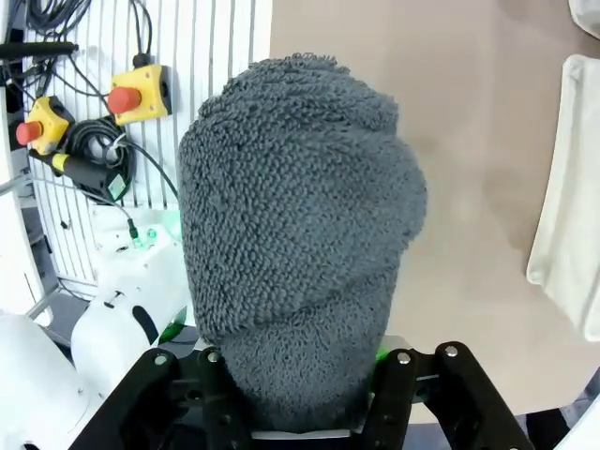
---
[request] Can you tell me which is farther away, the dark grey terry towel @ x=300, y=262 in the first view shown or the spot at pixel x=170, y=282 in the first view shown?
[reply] spot at pixel x=170, y=282 in the first view shown
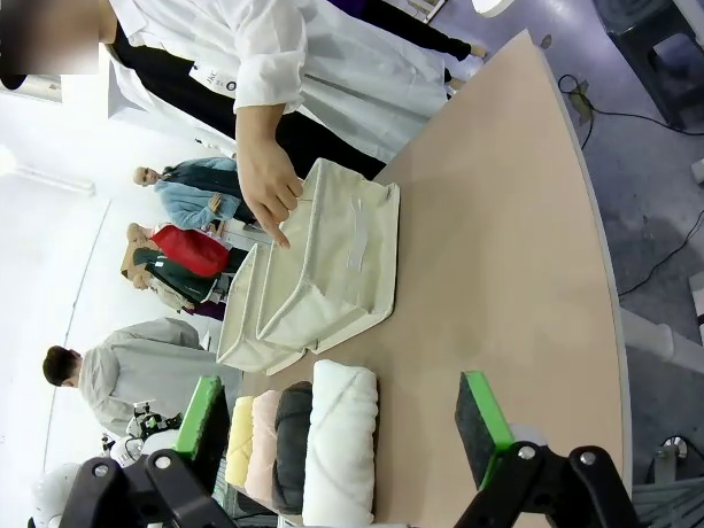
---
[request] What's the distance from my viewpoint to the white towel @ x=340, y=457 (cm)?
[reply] 45.2
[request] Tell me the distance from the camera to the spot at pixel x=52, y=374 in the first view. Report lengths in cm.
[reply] 24.8
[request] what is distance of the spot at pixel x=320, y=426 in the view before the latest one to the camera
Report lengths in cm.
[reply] 9.9
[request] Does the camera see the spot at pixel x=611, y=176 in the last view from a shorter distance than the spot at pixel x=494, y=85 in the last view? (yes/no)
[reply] No.
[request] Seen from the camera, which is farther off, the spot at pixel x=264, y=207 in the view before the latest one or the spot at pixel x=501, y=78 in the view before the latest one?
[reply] spot at pixel x=501, y=78 in the view before the latest one
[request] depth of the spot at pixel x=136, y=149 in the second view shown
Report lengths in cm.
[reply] 417.6
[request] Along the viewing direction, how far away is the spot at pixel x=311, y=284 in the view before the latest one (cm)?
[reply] 8.4
